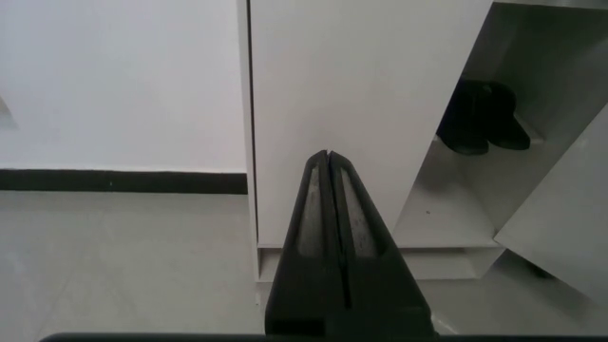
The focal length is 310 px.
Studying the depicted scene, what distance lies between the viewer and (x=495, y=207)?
62.0cm

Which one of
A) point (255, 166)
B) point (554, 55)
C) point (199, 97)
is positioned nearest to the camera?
point (255, 166)

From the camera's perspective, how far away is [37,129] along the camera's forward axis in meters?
0.652

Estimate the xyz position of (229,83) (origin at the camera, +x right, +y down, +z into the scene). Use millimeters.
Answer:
(-143, -177, 606)

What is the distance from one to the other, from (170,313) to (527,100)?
2.469 ft

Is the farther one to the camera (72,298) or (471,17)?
(72,298)

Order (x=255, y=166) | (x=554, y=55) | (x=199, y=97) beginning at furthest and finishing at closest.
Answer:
(x=199, y=97), (x=554, y=55), (x=255, y=166)

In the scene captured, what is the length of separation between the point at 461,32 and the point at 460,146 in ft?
0.617

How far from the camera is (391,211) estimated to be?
490mm

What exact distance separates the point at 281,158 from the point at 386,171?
0.483 ft

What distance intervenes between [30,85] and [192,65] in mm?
315

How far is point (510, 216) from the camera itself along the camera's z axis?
0.575 metres

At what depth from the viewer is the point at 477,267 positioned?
2.216 feet

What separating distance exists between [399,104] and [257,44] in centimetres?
17.3

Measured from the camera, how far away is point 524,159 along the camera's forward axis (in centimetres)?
54.7

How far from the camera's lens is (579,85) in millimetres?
448

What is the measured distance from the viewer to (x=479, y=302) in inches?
25.55

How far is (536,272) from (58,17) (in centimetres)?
108.5

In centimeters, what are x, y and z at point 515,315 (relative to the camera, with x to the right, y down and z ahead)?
(43.6, 29.1, 63.4)

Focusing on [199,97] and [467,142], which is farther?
[199,97]

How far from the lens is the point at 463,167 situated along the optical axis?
2.392 ft

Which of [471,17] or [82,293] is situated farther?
[82,293]

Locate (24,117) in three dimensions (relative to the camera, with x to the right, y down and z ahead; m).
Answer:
(-0.569, -0.116, 0.634)
